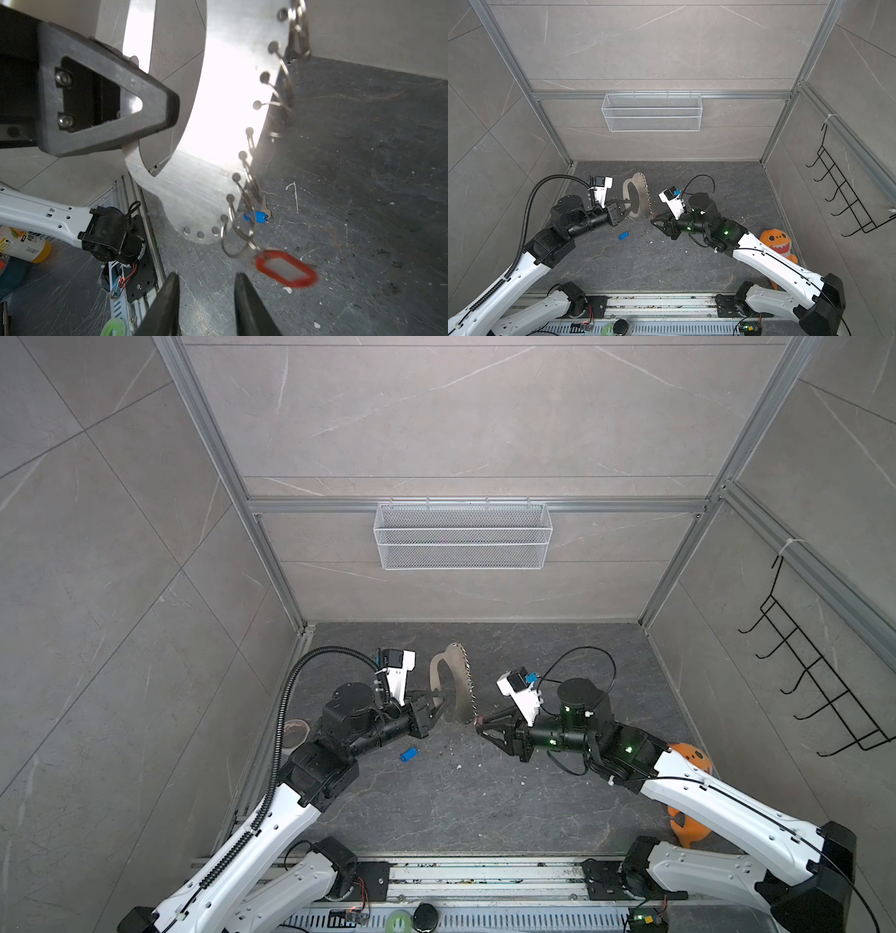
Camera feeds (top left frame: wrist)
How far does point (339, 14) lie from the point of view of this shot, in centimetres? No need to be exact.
58

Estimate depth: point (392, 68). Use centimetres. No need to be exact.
54

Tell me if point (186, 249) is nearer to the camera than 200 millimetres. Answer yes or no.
no

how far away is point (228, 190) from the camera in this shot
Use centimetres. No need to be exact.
10

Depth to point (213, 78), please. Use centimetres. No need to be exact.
9

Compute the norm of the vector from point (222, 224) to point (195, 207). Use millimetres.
17

